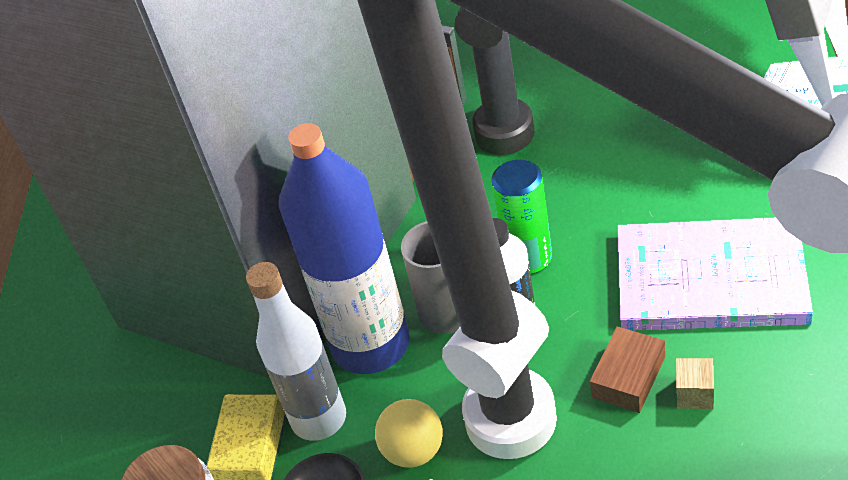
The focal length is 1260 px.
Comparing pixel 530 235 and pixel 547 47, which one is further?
pixel 530 235

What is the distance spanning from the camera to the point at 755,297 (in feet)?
4.278

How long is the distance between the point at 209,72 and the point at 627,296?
515 mm

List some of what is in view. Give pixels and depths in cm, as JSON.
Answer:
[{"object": "cube", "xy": [695, 383], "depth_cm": 122.7}, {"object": "book", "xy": [711, 275], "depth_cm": 133.2}]

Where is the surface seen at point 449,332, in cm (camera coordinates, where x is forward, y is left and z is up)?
(136.0, -2.7, -10.0)

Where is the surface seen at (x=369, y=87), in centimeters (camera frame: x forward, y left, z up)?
(133.3, 5.8, 16.1)

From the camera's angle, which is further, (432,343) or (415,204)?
(415,204)

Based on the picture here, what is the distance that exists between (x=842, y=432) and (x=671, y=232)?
0.951 feet

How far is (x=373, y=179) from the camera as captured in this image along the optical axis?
1.393 m

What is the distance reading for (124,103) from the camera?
1.085 m

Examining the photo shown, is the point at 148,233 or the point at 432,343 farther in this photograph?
the point at 432,343

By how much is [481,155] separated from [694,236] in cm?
29.5

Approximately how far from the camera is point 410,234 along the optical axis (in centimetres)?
131.9

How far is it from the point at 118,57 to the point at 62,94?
0.365 feet

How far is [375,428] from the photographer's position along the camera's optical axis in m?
1.240

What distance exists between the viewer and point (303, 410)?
4.123 feet

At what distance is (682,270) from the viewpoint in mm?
1343

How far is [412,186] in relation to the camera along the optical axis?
4.877 feet
